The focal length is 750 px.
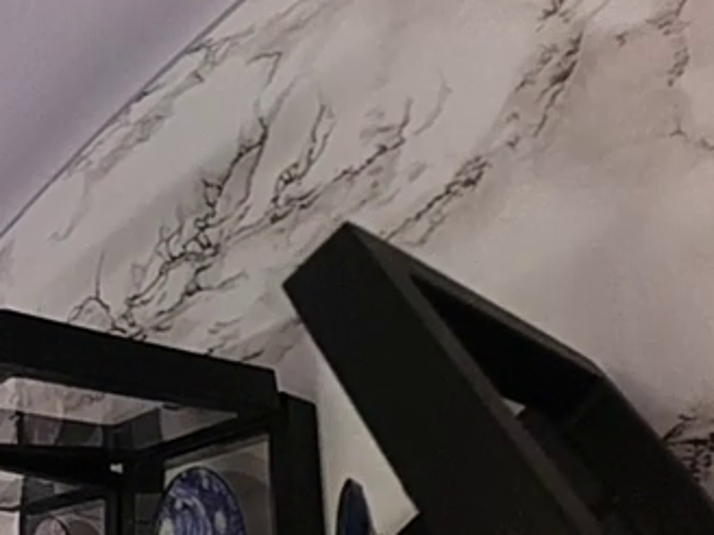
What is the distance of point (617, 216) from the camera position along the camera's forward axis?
13.7 cm

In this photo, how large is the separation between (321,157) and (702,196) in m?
0.106

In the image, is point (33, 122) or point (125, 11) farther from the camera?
point (33, 122)

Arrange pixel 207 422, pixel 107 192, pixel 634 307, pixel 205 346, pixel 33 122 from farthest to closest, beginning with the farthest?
pixel 33 122 → pixel 107 192 → pixel 205 346 → pixel 207 422 → pixel 634 307

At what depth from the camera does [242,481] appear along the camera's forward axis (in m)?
0.171

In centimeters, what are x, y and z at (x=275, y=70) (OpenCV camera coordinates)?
(-2.5, -6.2, 23.0)

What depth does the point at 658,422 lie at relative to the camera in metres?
0.120

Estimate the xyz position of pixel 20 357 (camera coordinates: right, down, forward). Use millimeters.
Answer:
(-58, 16, 121)

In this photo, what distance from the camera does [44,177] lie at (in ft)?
1.157

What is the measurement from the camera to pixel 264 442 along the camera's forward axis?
0.169m

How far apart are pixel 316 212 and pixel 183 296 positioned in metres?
0.057

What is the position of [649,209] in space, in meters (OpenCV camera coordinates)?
(0.055, -0.011, 0.133)

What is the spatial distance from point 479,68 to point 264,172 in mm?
74

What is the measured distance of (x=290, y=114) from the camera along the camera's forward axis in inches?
8.56

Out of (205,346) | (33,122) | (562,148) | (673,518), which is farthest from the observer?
(33,122)

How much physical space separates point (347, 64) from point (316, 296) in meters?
0.143

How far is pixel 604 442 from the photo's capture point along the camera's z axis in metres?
0.116

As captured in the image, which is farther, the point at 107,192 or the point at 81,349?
the point at 107,192

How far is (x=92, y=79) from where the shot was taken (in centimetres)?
31.9

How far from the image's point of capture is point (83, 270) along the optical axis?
27.9cm

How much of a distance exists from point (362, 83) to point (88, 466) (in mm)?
131

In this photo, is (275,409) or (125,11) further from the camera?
(125,11)

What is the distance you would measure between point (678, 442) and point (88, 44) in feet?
0.925
